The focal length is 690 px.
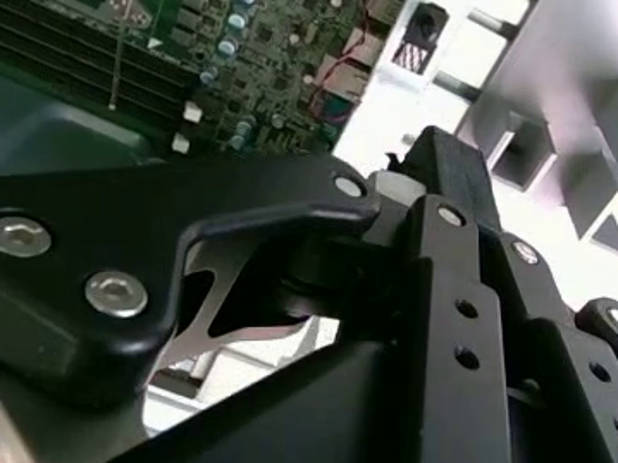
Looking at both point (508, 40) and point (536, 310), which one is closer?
point (536, 310)

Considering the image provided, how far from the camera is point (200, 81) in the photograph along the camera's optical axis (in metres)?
0.36

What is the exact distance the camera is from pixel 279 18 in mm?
340

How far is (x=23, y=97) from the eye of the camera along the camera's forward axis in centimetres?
37.5

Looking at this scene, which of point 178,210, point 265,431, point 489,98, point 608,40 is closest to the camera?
point 265,431

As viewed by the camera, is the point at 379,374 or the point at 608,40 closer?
the point at 379,374

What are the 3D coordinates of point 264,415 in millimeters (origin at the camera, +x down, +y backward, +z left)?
(19, -72, 4)

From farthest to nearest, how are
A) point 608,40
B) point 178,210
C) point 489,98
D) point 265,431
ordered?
point 489,98 > point 608,40 > point 178,210 > point 265,431

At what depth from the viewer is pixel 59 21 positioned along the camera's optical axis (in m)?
0.36

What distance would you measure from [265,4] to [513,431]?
291mm

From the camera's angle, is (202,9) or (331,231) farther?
(202,9)

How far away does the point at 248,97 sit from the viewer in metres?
0.36

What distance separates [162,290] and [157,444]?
1.9 centimetres

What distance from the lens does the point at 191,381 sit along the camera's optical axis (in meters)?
0.27

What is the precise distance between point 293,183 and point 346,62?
22.2cm

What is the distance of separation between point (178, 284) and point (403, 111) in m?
0.13

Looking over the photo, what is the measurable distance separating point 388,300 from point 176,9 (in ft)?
0.91

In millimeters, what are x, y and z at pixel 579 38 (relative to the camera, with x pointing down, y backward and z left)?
(-100, -336, -139)

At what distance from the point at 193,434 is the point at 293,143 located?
0.32 metres

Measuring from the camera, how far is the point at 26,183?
0.09 m

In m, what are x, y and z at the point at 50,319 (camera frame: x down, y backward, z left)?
(0.009, -0.070, 0.025)

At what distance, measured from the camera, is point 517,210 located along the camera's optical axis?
0.40 metres

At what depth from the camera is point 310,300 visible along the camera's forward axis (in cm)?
11.0
